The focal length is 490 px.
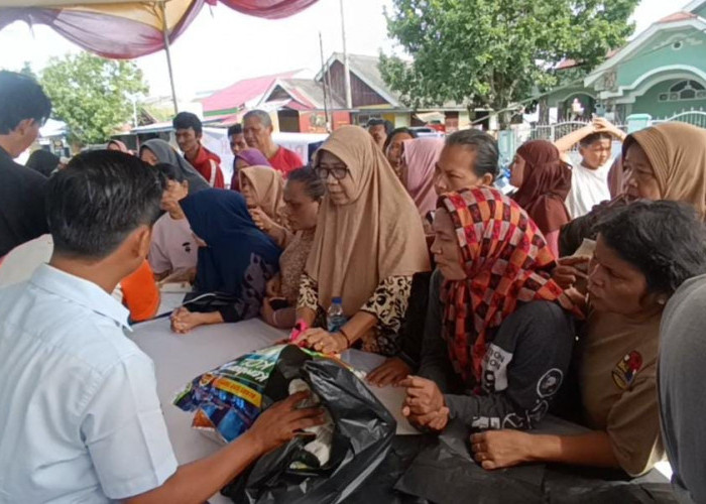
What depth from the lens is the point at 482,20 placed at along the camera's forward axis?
15.6 meters

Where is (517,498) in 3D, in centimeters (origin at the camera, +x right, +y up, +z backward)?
(37, -56, -110)

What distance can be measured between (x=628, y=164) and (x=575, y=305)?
2.61 ft

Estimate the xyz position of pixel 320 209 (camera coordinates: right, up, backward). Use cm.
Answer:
(-14, 18, -209)

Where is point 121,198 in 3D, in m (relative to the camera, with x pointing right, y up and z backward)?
(-0.45, 0.10, -0.94)

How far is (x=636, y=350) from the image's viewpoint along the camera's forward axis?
1131 millimetres

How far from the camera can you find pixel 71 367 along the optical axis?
2.69 feet

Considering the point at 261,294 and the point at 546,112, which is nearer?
the point at 261,294

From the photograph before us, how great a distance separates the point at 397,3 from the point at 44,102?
17.6 m

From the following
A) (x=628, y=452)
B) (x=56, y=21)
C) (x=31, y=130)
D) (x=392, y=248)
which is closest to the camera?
(x=628, y=452)

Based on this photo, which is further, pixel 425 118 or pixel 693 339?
pixel 425 118

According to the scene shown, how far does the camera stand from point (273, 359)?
139cm

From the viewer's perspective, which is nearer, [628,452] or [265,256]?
[628,452]

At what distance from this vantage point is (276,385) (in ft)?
4.09

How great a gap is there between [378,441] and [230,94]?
29749 millimetres

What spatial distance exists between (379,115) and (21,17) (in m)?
15.3

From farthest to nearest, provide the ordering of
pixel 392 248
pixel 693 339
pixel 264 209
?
pixel 264 209
pixel 392 248
pixel 693 339

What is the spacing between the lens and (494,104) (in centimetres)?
1794

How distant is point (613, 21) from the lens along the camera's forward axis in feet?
55.6

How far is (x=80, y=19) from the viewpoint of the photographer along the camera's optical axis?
4.44 m

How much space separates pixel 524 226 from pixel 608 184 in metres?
2.05

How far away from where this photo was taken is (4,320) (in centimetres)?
90

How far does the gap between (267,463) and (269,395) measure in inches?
7.1
